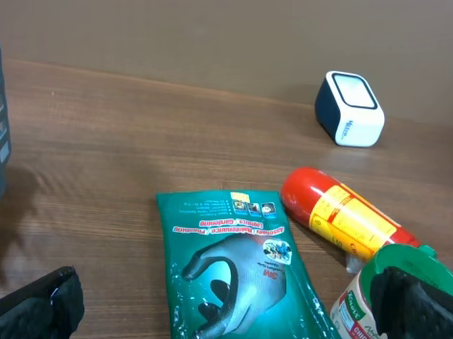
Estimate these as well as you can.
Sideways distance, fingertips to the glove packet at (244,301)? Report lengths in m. 0.010 metres to the right
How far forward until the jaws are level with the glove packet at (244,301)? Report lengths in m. 0.105 metres
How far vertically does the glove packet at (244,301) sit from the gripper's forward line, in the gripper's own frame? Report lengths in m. 0.127 metres down
